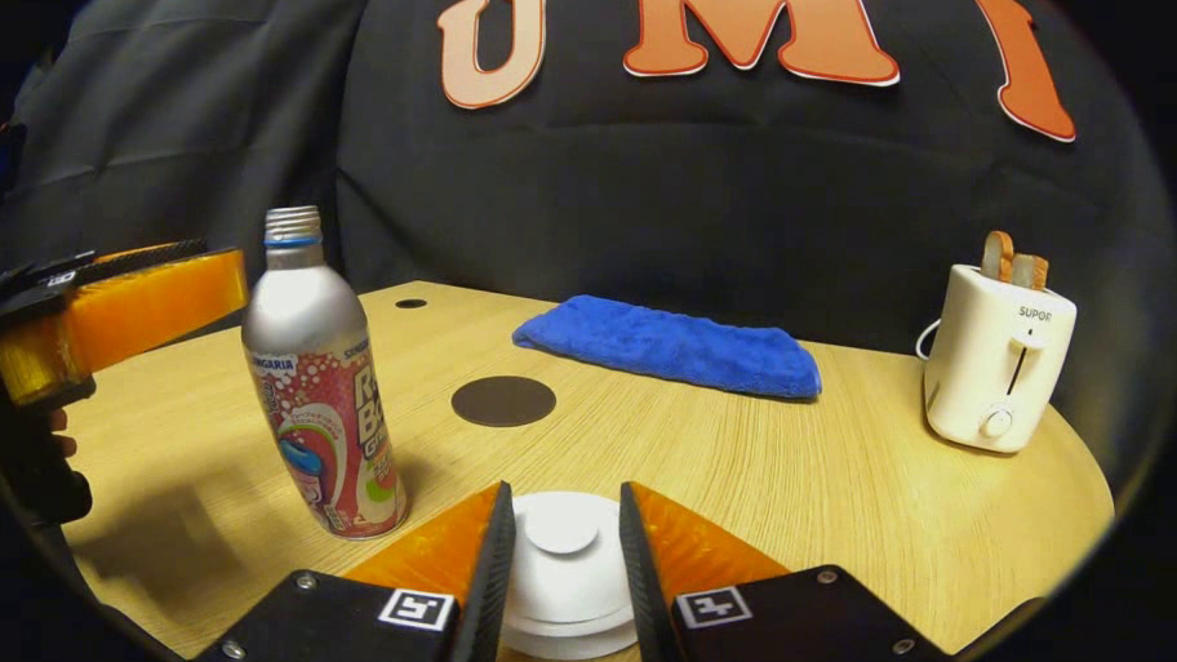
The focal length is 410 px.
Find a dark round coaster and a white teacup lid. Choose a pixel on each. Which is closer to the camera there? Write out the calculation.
Dark round coaster: pixel (503, 400), depth: about 34.8 cm
White teacup lid: pixel (569, 596), depth: about 10.2 cm
Compare the depths: 10.2 < 34.8
Answer: white teacup lid
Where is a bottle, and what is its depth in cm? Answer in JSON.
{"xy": [318, 390], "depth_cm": 15.3}
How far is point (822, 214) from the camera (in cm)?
40.1
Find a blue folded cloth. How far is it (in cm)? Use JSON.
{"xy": [674, 347], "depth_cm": 43.4}
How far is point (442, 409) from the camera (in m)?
0.332
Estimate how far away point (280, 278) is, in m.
0.145
